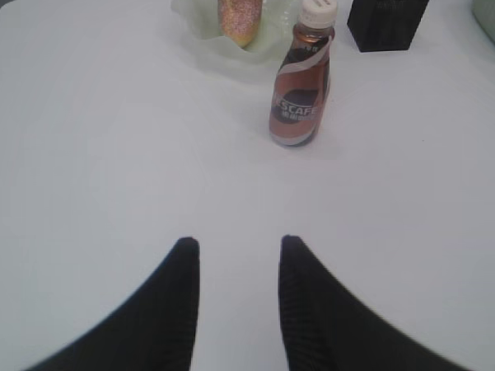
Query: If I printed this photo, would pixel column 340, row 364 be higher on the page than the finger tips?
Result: no
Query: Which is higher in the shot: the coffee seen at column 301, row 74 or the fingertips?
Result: the coffee seen at column 301, row 74
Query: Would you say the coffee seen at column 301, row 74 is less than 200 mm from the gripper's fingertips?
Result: no
